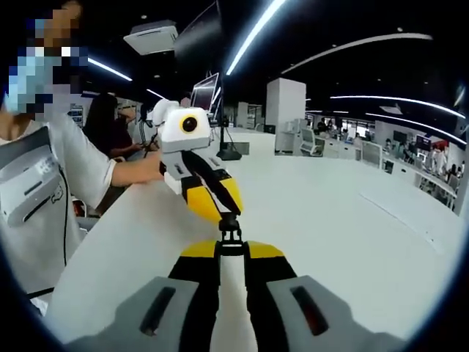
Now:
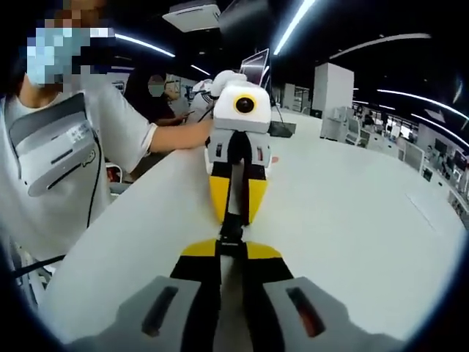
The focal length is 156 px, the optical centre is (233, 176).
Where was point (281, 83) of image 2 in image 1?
[234, 102]
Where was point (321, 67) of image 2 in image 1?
[273, 82]
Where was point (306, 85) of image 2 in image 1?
[259, 102]
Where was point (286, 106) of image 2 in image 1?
[240, 125]
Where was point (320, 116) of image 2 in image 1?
[274, 131]
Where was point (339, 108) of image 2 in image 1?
[292, 121]
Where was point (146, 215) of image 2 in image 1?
[117, 247]
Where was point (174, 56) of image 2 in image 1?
[131, 80]
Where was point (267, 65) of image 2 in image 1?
[218, 87]
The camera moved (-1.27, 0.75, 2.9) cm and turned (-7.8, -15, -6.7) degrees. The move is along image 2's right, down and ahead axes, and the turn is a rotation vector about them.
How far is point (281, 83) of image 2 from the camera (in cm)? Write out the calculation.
In image 1: (234, 102)
Lens distortion: too large to triangulate
Depth ≈ 461.9 cm
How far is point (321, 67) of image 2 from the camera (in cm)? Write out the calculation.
In image 1: (273, 82)
Lens distortion: too large to triangulate
Depth ≈ 348.6 cm
